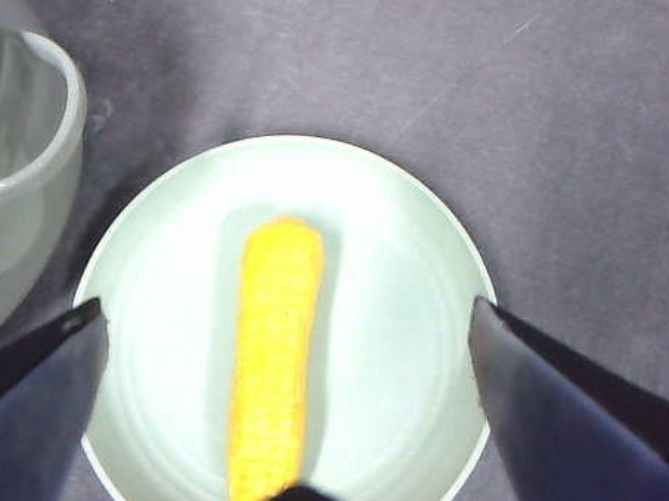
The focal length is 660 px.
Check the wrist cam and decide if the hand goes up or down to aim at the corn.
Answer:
down
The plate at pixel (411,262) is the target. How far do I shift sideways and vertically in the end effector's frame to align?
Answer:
right by 0.063 m; down by 0.088 m
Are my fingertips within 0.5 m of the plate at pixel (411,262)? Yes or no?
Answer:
yes
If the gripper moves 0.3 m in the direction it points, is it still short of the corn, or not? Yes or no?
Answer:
no
